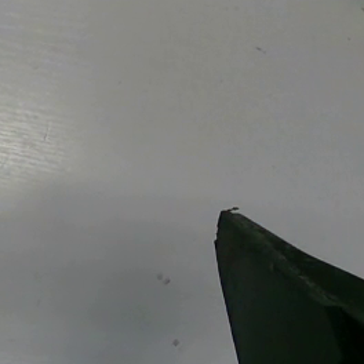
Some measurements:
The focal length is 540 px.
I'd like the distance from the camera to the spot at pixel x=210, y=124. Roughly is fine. 35 cm
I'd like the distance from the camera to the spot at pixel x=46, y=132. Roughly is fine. 32 cm
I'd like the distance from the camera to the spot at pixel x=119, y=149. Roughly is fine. 34 cm
